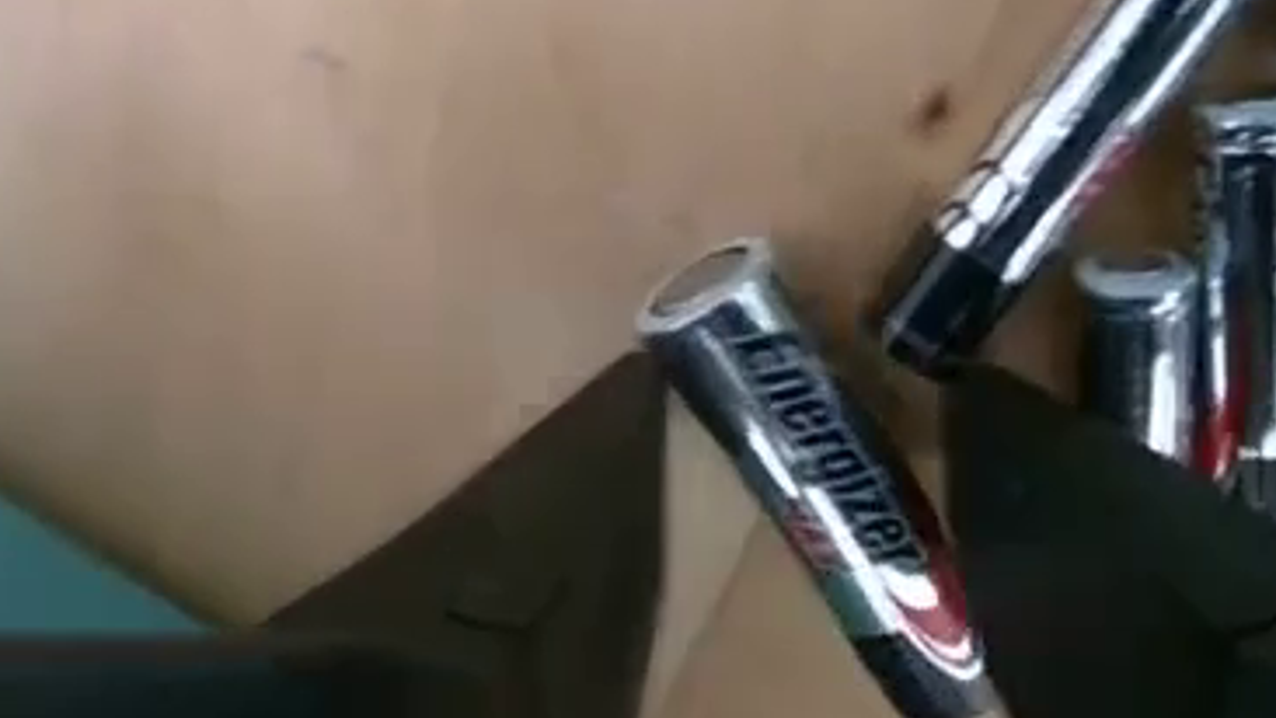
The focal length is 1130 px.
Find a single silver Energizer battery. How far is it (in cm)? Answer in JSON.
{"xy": [821, 482], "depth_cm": 9.5}
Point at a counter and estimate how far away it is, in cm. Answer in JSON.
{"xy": [123, 22], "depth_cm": 10.2}
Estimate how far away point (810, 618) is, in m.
0.118
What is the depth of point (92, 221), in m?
0.110
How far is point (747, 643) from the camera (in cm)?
12.0
